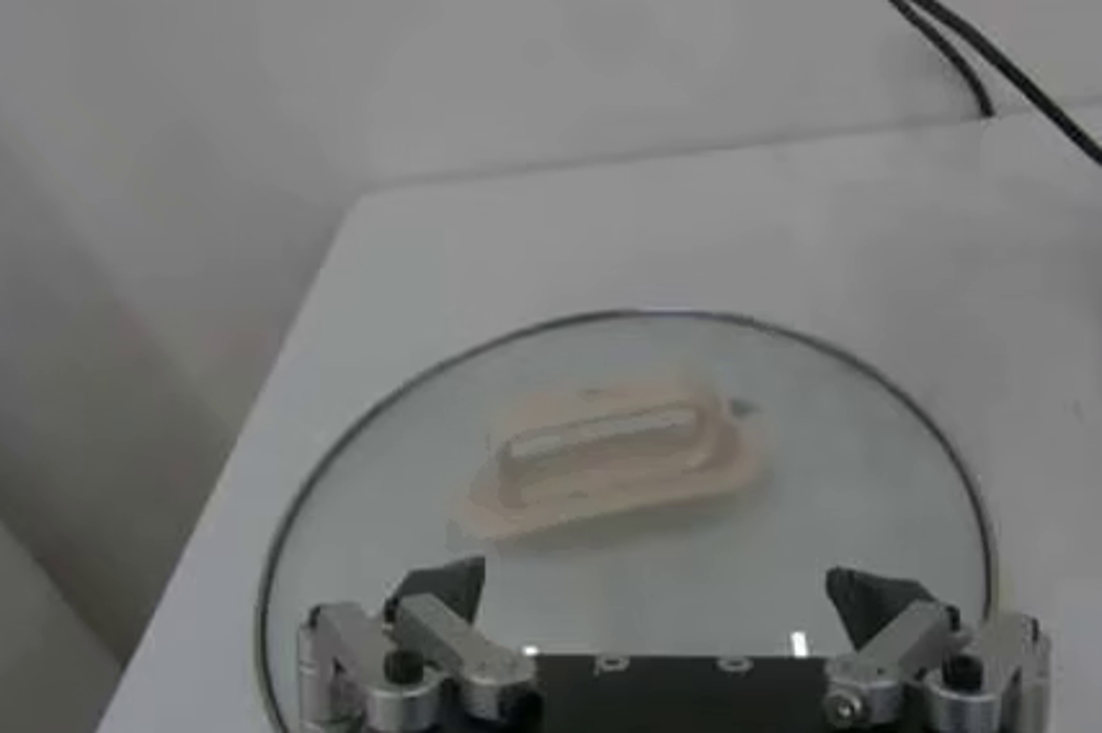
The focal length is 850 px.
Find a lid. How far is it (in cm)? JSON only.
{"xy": [708, 465], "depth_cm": 31.2}
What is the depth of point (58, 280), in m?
0.638
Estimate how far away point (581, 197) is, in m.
0.564
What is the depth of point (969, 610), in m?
0.291
